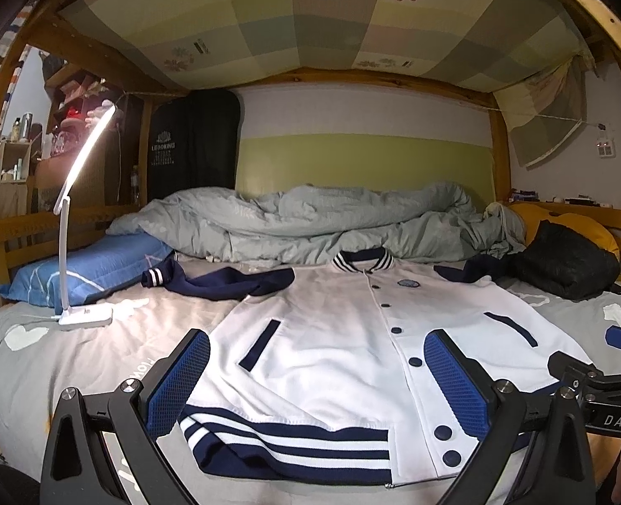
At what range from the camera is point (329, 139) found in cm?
118.9

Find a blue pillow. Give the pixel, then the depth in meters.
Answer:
(96,267), 0.498 meters

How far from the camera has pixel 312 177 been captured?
1219 millimetres

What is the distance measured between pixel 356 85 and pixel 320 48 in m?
0.406

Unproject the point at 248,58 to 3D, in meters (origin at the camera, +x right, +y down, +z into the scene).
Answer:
(-0.257, -0.784, 0.799)

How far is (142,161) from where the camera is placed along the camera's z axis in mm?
1141

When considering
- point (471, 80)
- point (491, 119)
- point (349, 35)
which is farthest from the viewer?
point (491, 119)

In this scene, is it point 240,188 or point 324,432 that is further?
point 240,188

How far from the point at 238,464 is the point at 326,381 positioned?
13.6 cm

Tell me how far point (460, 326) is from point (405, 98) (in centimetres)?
125.8

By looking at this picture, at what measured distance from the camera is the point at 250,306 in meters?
0.499

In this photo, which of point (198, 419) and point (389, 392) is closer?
point (198, 419)

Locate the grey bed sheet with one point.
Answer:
[46, 367]

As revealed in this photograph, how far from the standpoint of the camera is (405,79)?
1.072m

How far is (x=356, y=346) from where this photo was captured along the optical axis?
0.339 m

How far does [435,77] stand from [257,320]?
4.396 feet

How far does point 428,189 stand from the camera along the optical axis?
997 millimetres

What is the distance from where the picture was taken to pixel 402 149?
1188mm

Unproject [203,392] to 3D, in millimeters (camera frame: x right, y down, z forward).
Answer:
(-115, 148, 228)

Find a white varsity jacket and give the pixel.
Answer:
(330, 342)

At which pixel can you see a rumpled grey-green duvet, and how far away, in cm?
(318, 221), 85.6 cm

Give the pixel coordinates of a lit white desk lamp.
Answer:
(81, 313)
